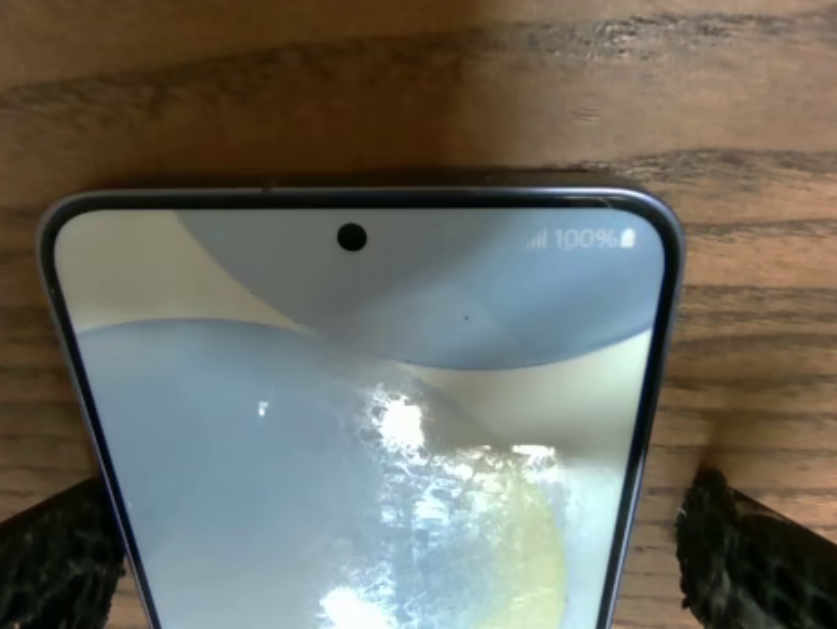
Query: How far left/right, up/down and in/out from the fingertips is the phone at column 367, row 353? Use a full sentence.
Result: The gripper-frame move from the fingertips to the phone at column 367, row 353 is 0.5 cm to the left, 3.2 cm up and 0.4 cm back.
